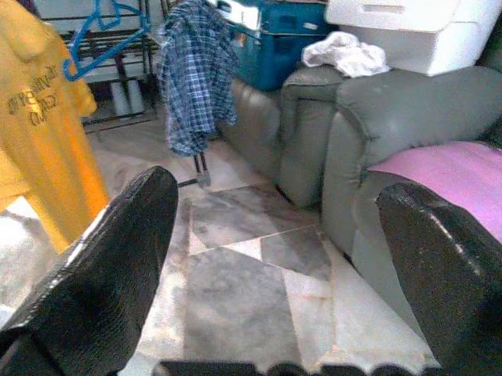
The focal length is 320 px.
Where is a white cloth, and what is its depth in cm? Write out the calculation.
Pixel: (356, 59)
Edges: (310, 45), (386, 64)
Apparent size = √((386 − 310)² + (64 − 45)²) = 78 px
Actual size ≈ 21.5 cm
Distance from the camera = focal length × actual size / apparent size = 320 × 21.5 / 78 = 88.2 cm
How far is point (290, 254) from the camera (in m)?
1.084
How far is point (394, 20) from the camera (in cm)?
84.1
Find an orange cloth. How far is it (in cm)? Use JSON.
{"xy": [48, 162], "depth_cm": 60.2}
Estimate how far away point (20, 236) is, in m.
1.101
